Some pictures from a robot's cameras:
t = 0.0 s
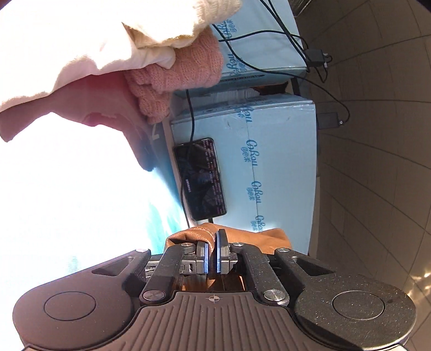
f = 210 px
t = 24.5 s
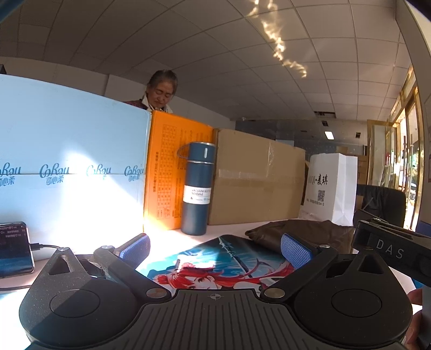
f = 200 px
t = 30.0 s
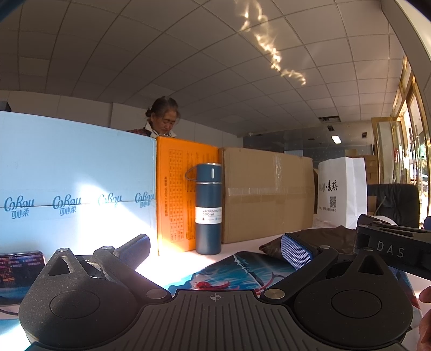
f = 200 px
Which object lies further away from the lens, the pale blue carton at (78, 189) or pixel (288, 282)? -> the pale blue carton at (78, 189)
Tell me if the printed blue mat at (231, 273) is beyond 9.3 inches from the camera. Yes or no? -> yes
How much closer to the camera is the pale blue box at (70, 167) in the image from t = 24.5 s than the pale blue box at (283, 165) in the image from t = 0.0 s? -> 5.4 inches
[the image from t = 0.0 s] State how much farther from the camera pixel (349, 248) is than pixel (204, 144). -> 96.7 inches
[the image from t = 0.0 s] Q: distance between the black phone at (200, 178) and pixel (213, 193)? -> 1.6 inches
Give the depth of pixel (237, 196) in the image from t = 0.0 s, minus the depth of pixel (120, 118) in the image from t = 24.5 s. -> 3.3 inches
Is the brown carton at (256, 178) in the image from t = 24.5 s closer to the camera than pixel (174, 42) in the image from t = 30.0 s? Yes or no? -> yes
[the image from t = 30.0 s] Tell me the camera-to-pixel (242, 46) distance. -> 81.0 inches
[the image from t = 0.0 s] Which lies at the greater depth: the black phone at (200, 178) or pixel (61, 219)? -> the black phone at (200, 178)
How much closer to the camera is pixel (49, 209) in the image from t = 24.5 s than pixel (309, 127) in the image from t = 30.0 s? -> 192.1 inches
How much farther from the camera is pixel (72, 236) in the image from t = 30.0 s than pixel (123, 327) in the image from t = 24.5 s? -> 8.5 inches
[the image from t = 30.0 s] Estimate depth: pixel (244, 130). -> 225.0 inches
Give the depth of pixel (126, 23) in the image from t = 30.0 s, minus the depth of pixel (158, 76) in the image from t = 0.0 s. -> 50.4 inches
